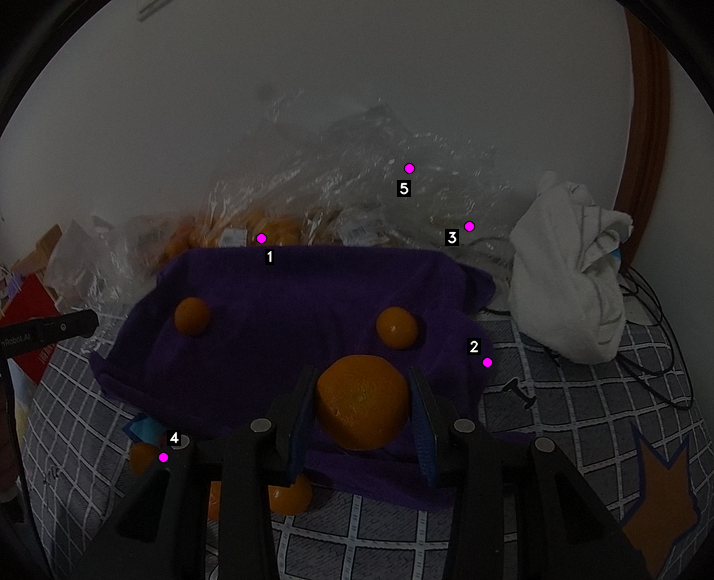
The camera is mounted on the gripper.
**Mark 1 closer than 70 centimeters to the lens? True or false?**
true

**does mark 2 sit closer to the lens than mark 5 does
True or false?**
true

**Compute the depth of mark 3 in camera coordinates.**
Roughly 32.1 centimeters.

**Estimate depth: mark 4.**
The depth is 5.5 centimeters.

